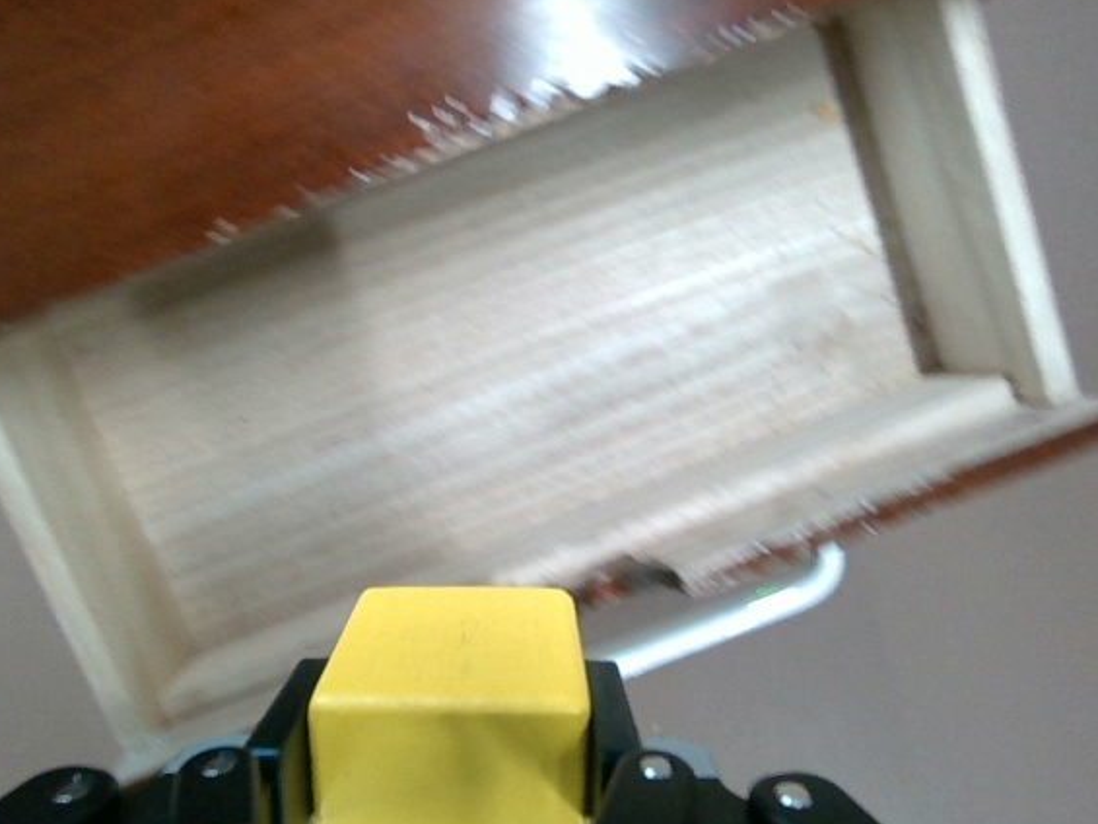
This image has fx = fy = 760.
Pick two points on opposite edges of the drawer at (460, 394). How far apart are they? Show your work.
True span ≈ 33.0 cm
Endpoints: (25, 547), (1025, 197)
Span in the image = √((1025 - 25)² + (547 - 197)²) = 1059 px
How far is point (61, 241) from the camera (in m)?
0.183
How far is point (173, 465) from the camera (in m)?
0.277
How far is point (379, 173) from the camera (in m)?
0.184
